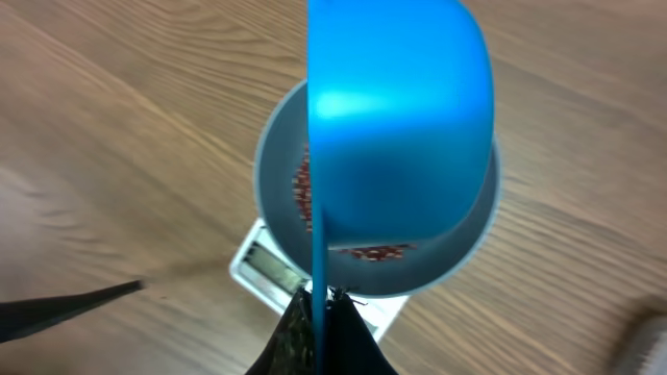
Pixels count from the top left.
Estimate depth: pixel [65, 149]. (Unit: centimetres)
39.5 centimetres
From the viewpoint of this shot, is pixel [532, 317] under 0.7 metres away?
yes
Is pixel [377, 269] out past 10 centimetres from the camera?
yes
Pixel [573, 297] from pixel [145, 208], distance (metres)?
0.427 metres
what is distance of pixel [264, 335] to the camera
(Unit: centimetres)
33.2 centimetres
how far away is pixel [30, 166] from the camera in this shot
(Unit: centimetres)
40.0 centimetres
